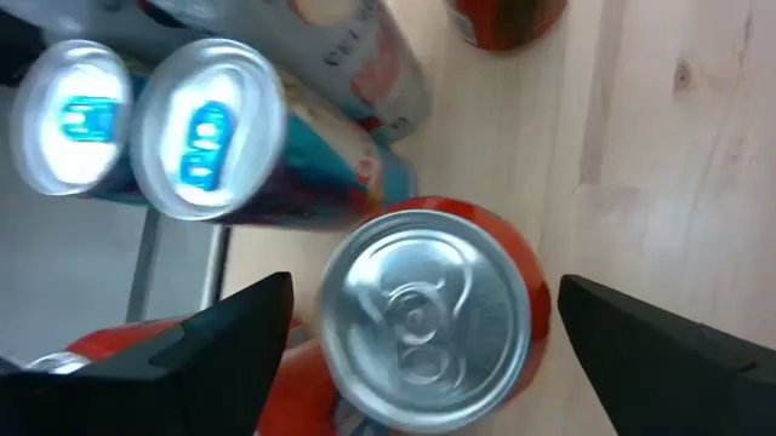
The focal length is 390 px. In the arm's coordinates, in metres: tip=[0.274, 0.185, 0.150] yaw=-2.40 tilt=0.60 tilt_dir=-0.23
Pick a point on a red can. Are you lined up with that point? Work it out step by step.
Red can: pixel (423, 317)
Spot straight below the gripper: (427, 290)
Gap right in the picture: about 0.002 m
Gap up in the picture: about -0.006 m
Picture right, in the arm's axes = (cos(yaw), sin(yaw)) = (cos(-2.40), sin(-2.40)) = (-0.737, -0.675)
Picture up, in the arm's axes = (-sin(yaw), cos(yaw)) = (0.675, -0.737)
Move = gap right * picture right + gap up * picture up = 0.002 * (-0.737, -0.675) + (-0.006) * (0.675, -0.737) = (-0.006, 0.003) m
New position = tip + move = (0.274, 0.185) + (-0.006, 0.003) = (0.268, 0.188) m
Distance to move = sqrt((-0.006)^2 + 0.003^2) = 0.007 m
Lined up (within 0.02 m)? 0.007 < 0.02, so yes
